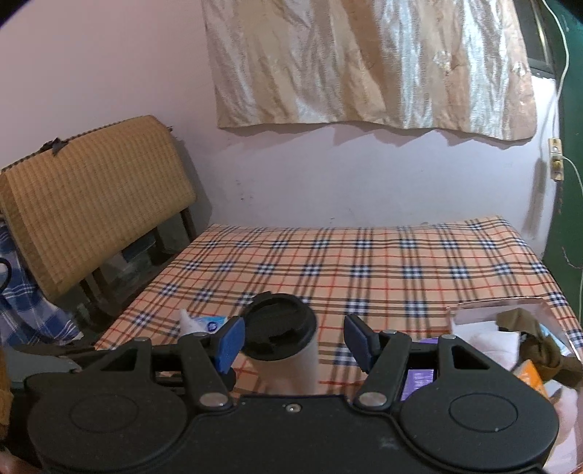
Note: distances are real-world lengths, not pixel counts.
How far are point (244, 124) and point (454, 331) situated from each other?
99.2cm

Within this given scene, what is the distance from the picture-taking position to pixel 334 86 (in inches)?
33.37

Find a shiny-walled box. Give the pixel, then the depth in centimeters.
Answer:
[477, 315], 33.7 centimeters

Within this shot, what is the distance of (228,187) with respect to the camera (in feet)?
4.00

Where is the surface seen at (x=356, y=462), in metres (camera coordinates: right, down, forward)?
(0.011, 0.038, 0.038)

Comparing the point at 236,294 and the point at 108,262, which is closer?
the point at 236,294

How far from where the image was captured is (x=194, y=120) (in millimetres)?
1081

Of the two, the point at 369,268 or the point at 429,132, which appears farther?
the point at 429,132

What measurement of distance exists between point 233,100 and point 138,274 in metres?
1.20

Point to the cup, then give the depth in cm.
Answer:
[281, 350], 24.6 cm

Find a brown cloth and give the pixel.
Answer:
(536, 343)

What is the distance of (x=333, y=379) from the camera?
12.79 inches

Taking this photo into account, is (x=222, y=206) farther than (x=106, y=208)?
Yes

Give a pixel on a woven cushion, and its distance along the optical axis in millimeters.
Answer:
(91,204), 718 millimeters

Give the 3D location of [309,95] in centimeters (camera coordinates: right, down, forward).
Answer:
(5.7, -59.9, 89.0)

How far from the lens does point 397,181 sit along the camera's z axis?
0.97 metres

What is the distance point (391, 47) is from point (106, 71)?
58.48 inches

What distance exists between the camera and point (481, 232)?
1.793ft

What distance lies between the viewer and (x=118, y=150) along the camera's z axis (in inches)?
31.07

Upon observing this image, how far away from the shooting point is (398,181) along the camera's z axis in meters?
0.97

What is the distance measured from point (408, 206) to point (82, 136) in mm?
1300
